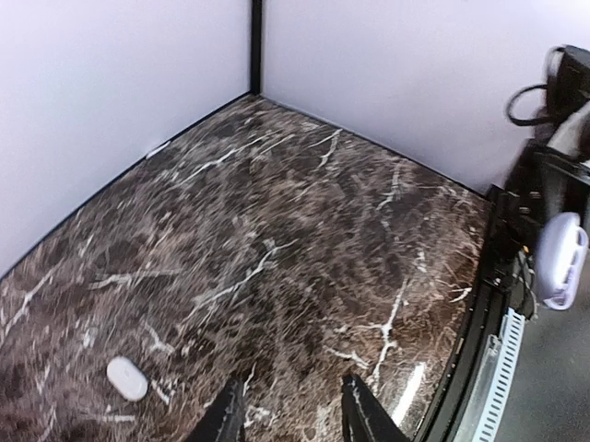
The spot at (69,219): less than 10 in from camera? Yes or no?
No.
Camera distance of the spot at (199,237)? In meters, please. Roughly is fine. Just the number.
0.53
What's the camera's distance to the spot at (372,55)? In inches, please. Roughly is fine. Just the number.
26
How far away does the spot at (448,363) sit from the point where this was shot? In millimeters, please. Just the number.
400
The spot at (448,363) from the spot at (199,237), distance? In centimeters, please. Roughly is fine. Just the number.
45
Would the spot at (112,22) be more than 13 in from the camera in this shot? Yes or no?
Yes.
